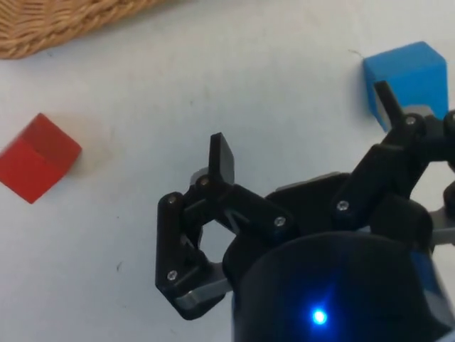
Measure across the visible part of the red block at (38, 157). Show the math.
Actual size ≈ 6.8 cm
Opposite edges: (9, 188), (63, 132)
Size in the image = √((63 − 9)² + (188 − 132)²) = 78 px
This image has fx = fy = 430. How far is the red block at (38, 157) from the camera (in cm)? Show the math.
Distance from the camera = focal length × actual size ÷ size in the image = 430 × 6.8 ÷ 78 = 37.5 cm
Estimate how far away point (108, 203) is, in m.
0.453
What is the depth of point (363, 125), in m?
0.401
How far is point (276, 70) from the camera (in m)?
0.374
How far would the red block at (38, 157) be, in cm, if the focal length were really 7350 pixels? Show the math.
Distance from the camera = focal length × actual size ÷ size in the image = 7350 × 6.8 ÷ 78 = 640.8 cm
